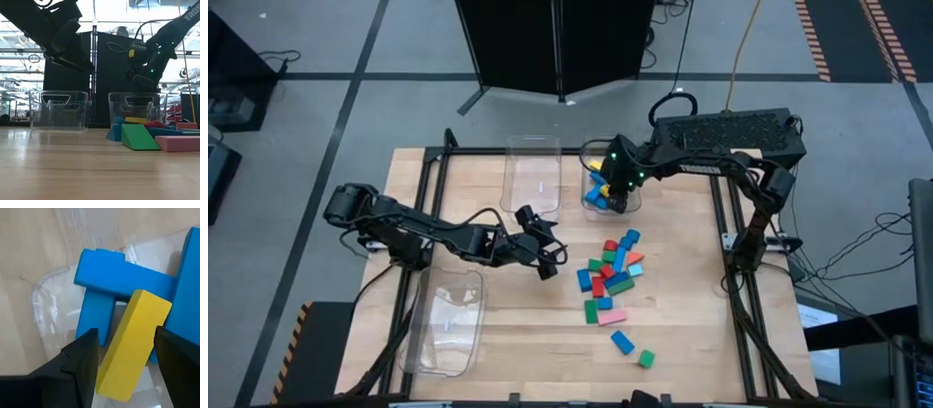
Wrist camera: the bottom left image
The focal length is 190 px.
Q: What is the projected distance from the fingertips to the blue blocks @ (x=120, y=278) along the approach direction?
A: Projected onto the approach axis, the distance from the fingertips to the blue blocks @ (x=120, y=278) comes to 4.0 centimetres.
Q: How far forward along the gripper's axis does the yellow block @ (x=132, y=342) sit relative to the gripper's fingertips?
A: The remaining forward travel before the fingers are even with the yellow block @ (x=132, y=342) is 1.8 centimetres.
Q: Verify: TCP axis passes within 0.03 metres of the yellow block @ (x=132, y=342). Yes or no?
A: Yes.
